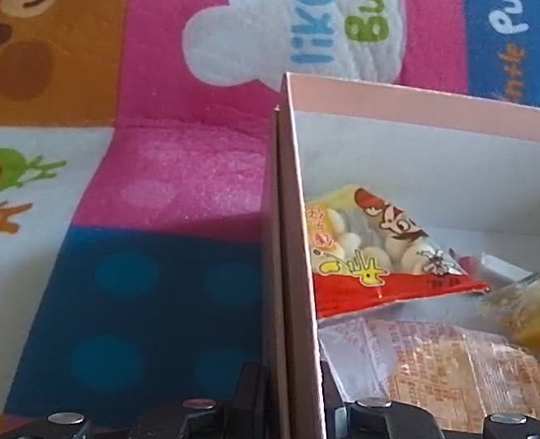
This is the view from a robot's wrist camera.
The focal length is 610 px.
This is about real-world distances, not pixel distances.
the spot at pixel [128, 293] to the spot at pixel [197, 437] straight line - 13.0cm.
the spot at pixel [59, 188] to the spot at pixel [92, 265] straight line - 6.4cm.
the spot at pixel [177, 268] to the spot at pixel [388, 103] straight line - 10.4cm.
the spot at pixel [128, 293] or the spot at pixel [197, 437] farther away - The spot at pixel [128, 293].
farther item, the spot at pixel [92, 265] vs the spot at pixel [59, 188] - The spot at pixel [59, 188].
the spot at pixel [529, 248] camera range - 26.2cm.
